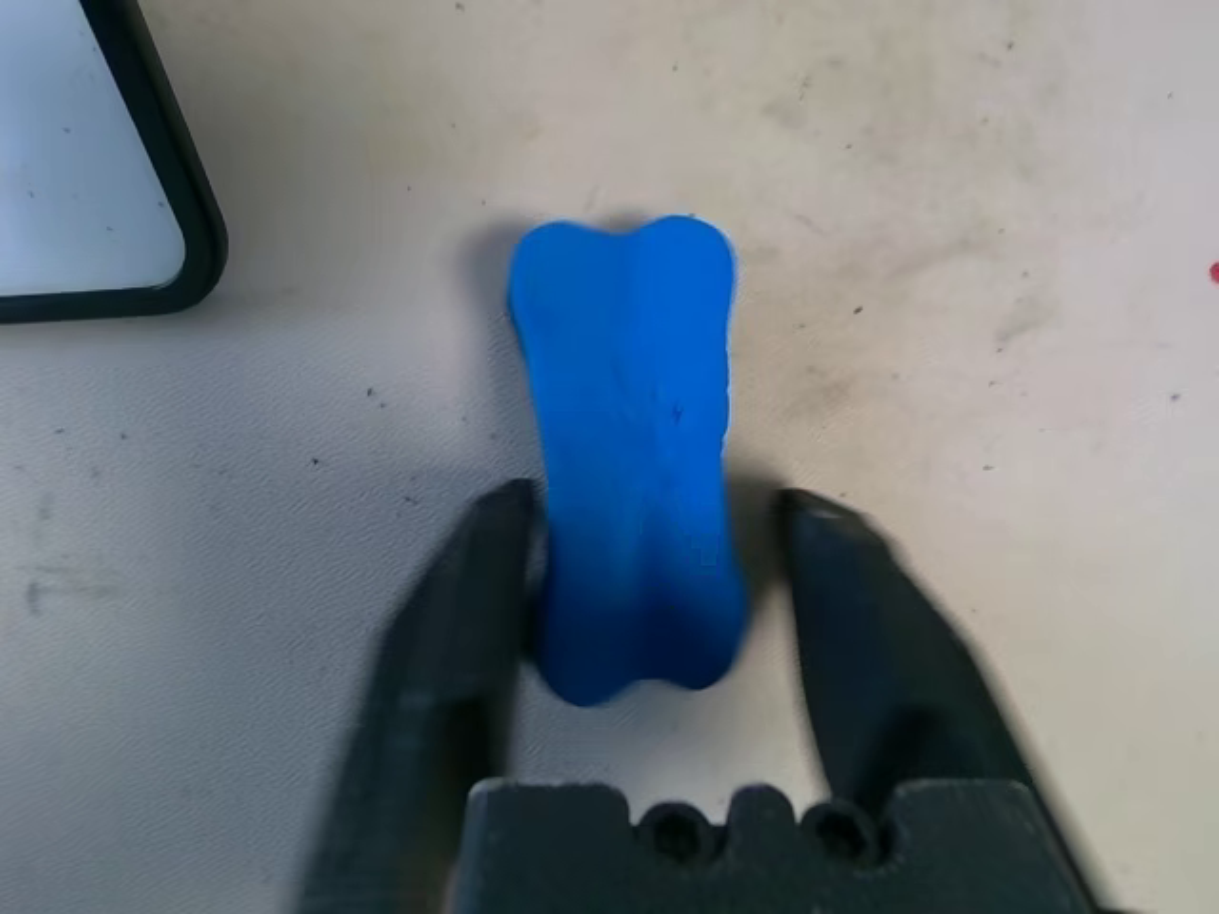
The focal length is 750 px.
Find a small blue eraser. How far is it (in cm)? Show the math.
Location: (629, 360)
Edge pixels: (618, 233), (640, 680)
Apparent size = √((640 - 618)² + (680 - 233)²) = 448 px
True size ≈ 6.9 cm
Depth = focal length · true size / apparent size = 750 · 6.9 / 448 = 11.6 cm
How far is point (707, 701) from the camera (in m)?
0.134
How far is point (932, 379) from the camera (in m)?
0.130
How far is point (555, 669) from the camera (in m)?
0.111
